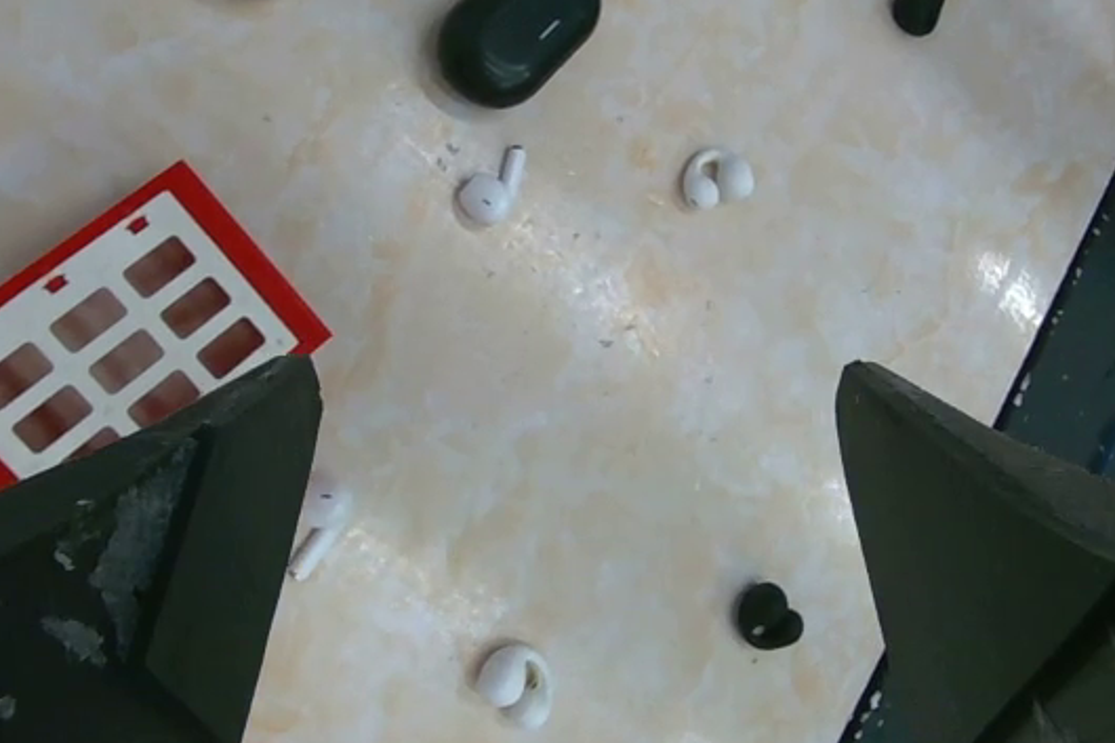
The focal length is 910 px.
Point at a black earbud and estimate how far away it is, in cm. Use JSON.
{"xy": [768, 626], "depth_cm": 34.0}
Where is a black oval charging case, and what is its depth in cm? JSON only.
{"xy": [520, 22], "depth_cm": 30.1}
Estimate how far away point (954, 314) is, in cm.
40.4
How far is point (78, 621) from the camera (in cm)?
7.8
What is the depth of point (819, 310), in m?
0.373
